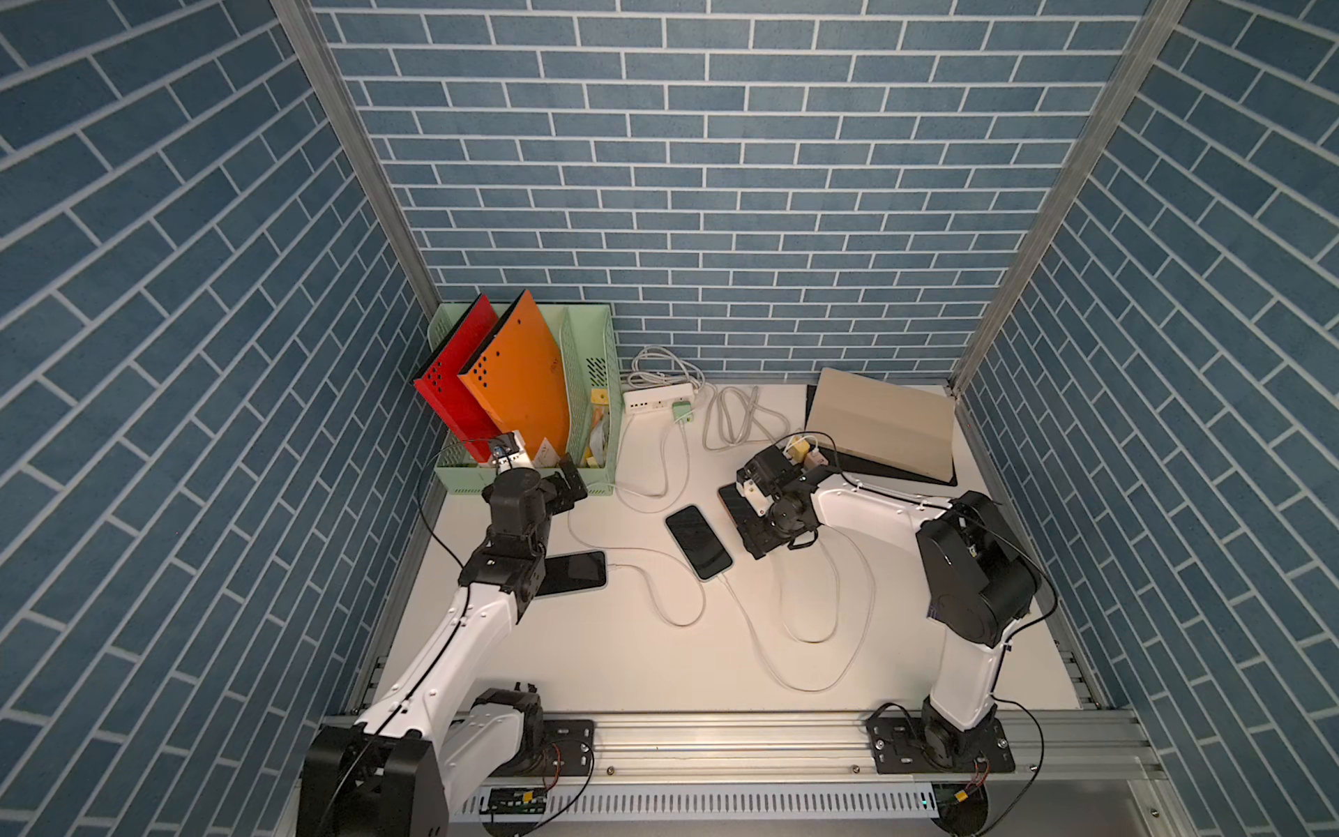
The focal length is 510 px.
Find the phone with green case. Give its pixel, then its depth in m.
(694, 540), 0.967 m
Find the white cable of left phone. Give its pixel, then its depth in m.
(657, 551), 0.962 m
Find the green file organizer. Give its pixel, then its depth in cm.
(445, 320), 100.2 cm
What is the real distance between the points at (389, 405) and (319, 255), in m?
0.277
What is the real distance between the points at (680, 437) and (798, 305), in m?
0.382
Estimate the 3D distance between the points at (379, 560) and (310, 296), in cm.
46.2
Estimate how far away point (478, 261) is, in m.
1.026
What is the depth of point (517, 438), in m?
0.732
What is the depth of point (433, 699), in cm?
44.7
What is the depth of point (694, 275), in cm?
104.3
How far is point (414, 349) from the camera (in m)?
1.029
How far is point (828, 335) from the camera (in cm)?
116.4
